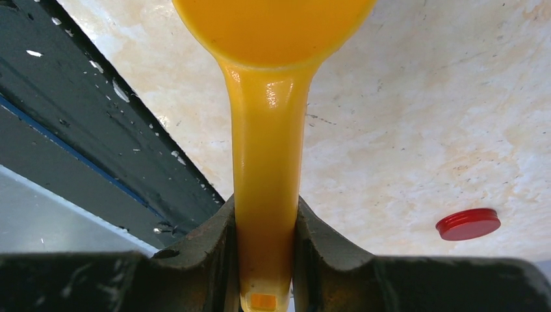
> Which sits further from the lens, point (32, 202) or point (441, 91)?
point (32, 202)
> Given 9 cm, is point (388, 28) nearer the camera than that? True or false?
false
> Ranking point (171, 50) and point (294, 86) by distance from the camera, which comes out farther?
point (171, 50)
> Distance of point (388, 28) relative to point (32, 202)? [centimetres] Number only.
29.9
